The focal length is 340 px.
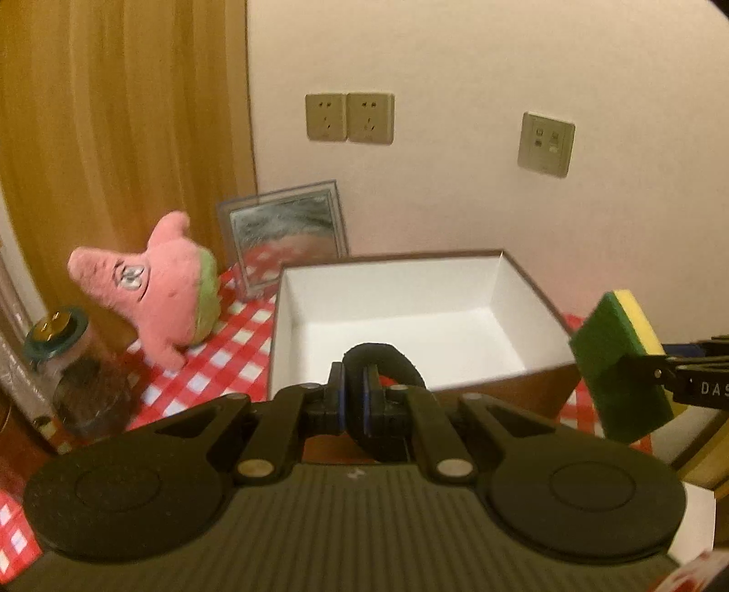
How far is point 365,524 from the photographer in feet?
0.152

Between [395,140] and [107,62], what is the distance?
0.485 m

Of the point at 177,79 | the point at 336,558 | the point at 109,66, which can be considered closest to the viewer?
the point at 336,558

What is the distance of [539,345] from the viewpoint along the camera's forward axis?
404mm

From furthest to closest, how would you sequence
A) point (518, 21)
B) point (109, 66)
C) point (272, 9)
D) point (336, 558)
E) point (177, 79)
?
point (272, 9) → point (177, 79) → point (518, 21) → point (109, 66) → point (336, 558)

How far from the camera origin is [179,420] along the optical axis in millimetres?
76

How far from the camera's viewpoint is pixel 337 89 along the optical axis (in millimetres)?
526

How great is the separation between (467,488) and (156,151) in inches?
22.75

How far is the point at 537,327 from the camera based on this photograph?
409 millimetres

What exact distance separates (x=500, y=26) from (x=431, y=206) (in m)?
0.338

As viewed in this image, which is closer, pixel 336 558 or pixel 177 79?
pixel 336 558

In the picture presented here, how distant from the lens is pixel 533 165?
0.454m

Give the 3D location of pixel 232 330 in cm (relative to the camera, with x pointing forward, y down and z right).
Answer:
(52.1, 6.7, -19.9)

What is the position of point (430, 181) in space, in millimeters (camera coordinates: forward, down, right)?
(548, -183, 127)

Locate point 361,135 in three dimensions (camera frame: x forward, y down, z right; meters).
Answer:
(0.554, -0.268, 0.011)

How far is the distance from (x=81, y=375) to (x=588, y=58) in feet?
2.608

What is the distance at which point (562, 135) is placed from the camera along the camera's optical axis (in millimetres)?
406

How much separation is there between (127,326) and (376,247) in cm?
48.2

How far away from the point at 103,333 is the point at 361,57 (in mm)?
614

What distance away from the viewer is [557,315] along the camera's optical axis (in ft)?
1.204

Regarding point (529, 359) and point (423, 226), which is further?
point (423, 226)

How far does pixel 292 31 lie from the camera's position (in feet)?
1.606

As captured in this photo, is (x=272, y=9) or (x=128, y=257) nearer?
(x=128, y=257)
